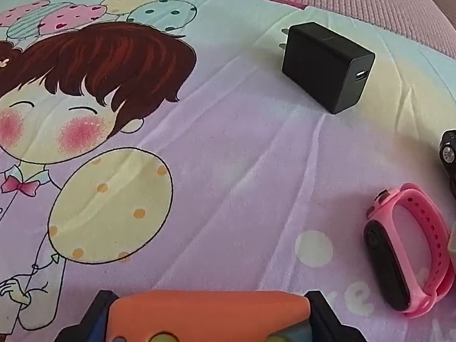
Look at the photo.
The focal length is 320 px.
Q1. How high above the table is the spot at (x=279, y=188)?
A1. 0 inches

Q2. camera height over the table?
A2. 5 inches

